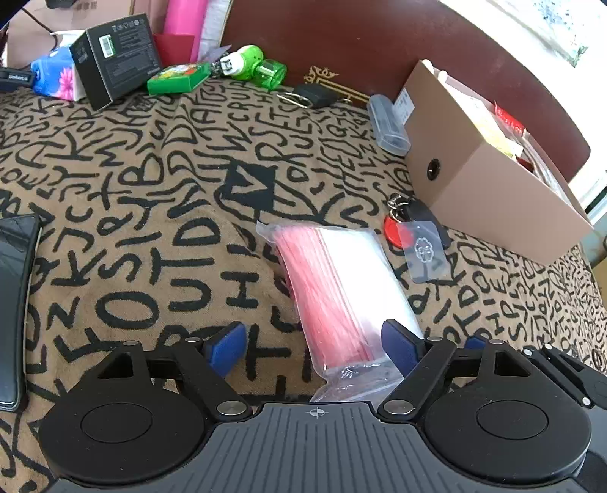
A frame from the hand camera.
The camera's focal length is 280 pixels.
From where this photo was taken, how far away is the black box near (114, 57)? Roughly is fine.
approximately 0.19 m
I want to know how far the red tag near (393, 233) is from the camera. Roughly is fine.
approximately 0.26 m
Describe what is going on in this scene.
A black gripper with blue pads reaches over a brown cloth printed with black letters. A clear bag with pink and white contents lies in front of it, and boxes, keys and other small items are scattered around. A dark reddish-brown headboard-like panel stands at the back.
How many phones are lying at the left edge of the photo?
Just one.
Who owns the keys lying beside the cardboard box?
I can't tell from the photo who owns the keys.
How far away does the open cardboard box near (493, 190) sit from the point where this was shot? Roughly is fine.
approximately 0.25 m
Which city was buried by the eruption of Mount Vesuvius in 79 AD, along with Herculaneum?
Pompeii.
Looking at this photo, would you say the spot at (285, 173) is nearer to the camera than the letter-patterned cloth near (133, 212)? (Y/N)
N
